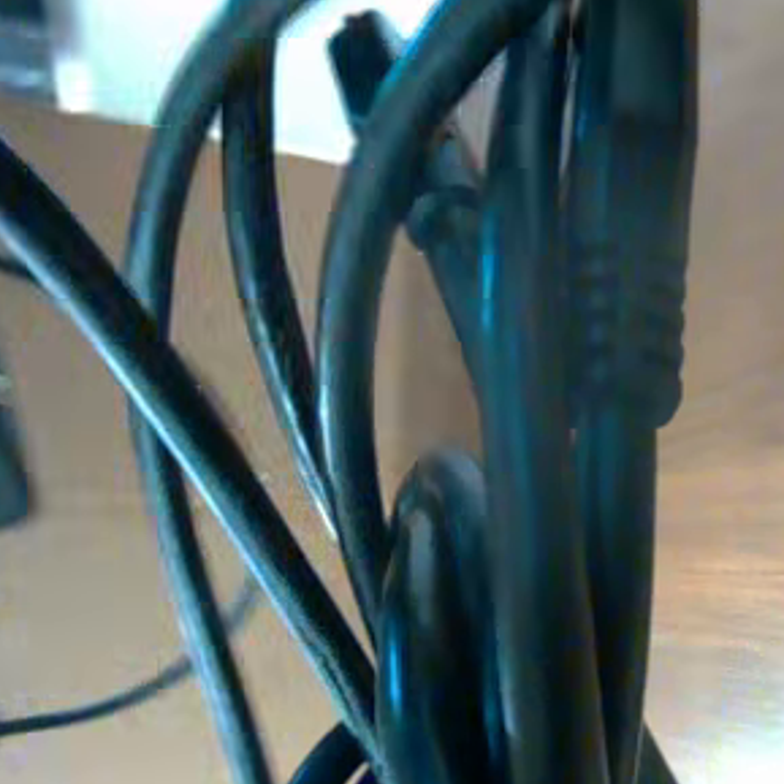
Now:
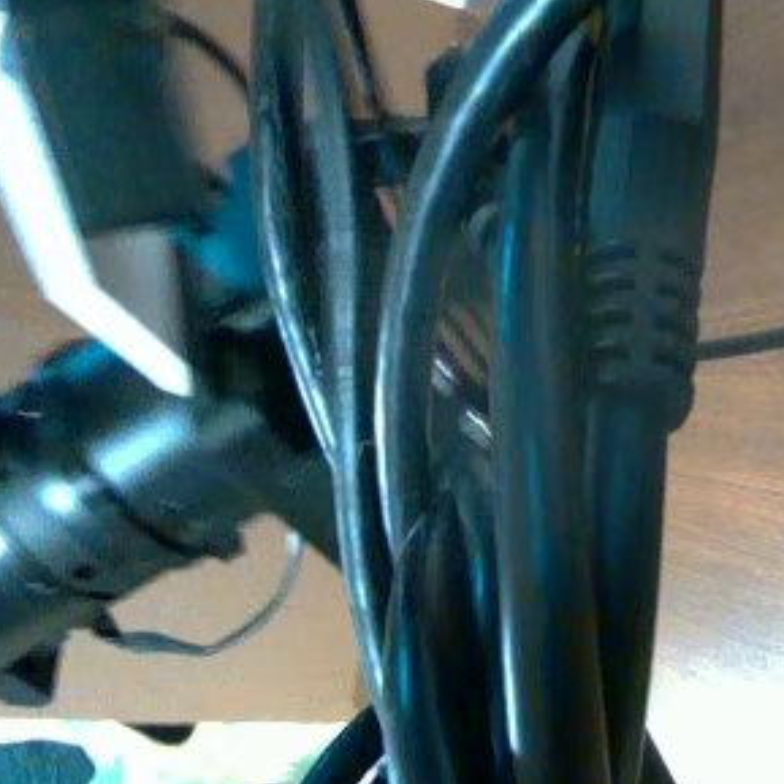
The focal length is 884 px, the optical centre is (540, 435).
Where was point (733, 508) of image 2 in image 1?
[725, 595]
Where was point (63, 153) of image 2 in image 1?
moved
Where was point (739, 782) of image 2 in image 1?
out of view
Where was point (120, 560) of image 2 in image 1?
moved
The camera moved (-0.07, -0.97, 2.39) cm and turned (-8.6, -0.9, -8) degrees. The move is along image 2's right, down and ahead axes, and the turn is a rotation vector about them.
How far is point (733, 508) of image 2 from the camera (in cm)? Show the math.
In image 1: (725, 595)
Lens distortion: small
Corrected for the turn = (725, 595) rotated by (8.6, 0.9, 8) degrees = (722, 486)
Parallax in y = 486 - 508 = -22 px
Pixels from centre = 486 - 435 = 51 px
Depth = (focal length * move down - pixels from centre * move ahead) / parallax = (884 * (-0.97) - 51 * 2.39) / (-22) = (-857.48 - 121.89) / (-22) = -979.37 / (-22) = 44.5 cm
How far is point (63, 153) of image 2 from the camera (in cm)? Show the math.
In image 1: it moved, so can't triangulate
Depth by eye ≈ 14.8 cm
